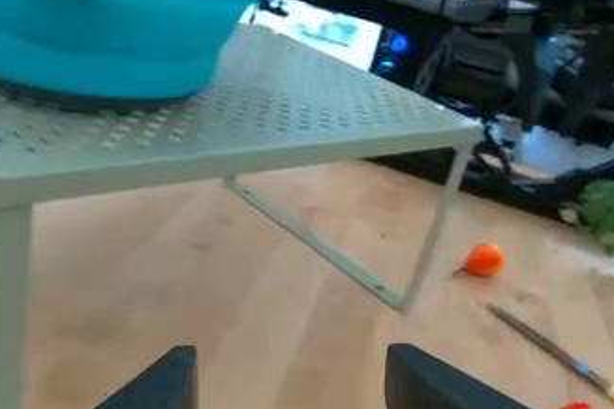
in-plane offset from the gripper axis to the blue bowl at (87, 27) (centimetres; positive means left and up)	6.5, 6.0
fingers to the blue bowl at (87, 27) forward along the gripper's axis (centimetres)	14.8
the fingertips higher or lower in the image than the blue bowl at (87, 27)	lower
